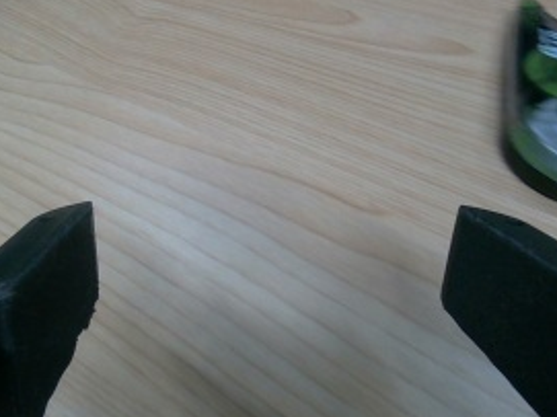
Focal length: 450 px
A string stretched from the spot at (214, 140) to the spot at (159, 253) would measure 49 mm.
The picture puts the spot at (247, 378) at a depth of 119 mm.
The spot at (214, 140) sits 164 mm from the camera.
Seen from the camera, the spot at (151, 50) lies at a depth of 192 mm.
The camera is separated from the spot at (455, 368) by 124 mm.
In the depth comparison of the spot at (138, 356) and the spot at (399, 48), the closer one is the spot at (138, 356).
